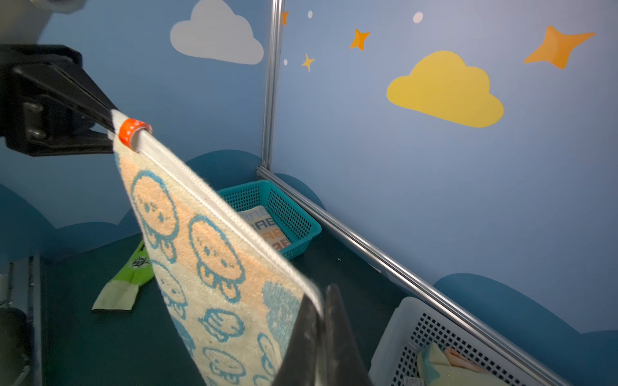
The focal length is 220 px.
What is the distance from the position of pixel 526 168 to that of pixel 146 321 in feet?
2.861

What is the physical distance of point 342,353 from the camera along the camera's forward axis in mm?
62

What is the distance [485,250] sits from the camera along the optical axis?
505 mm

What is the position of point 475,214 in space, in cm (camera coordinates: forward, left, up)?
(50.4, -38.6, -7.8)

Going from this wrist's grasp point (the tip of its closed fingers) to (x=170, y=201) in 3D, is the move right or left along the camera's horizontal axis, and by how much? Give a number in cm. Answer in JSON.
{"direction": "left", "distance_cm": 9.7}

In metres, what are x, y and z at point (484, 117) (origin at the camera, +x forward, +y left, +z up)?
(0.457, -0.369, 0.122)

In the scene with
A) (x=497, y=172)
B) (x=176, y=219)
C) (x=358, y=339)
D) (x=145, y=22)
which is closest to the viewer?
(x=176, y=219)

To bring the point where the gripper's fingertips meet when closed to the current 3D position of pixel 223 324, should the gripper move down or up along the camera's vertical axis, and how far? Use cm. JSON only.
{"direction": "down", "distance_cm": 6.0}

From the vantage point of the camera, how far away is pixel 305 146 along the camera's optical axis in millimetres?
838

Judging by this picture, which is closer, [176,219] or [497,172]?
[176,219]

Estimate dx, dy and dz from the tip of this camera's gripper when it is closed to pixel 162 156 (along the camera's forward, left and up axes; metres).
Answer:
(0.053, 0.099, 0.065)

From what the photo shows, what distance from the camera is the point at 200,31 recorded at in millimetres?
662

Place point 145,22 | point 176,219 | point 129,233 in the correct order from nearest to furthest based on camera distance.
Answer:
point 176,219 → point 145,22 → point 129,233

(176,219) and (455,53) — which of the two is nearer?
(176,219)

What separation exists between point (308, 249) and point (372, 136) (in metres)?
0.412

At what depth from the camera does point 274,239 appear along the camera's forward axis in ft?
2.433

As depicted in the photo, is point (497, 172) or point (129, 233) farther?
point (129, 233)

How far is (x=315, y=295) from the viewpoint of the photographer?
8.6 centimetres

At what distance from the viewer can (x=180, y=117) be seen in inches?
28.06

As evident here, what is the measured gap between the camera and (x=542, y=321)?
0.458 meters

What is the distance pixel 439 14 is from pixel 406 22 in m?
0.072

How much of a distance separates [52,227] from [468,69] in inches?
43.76

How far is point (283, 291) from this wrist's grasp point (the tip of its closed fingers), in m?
0.030

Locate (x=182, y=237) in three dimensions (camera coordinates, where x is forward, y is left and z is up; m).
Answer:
(0.159, 0.094, -0.040)

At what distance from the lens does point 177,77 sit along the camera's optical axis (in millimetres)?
666

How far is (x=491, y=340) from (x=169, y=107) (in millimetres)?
1033

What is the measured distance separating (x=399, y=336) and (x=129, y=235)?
868mm
